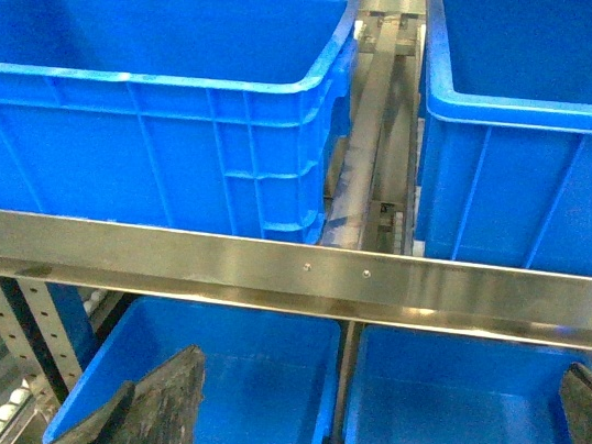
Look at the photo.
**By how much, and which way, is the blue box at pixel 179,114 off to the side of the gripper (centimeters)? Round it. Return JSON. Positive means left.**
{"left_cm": 13}

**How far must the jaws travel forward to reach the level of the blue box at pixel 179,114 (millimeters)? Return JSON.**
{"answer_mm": 277}

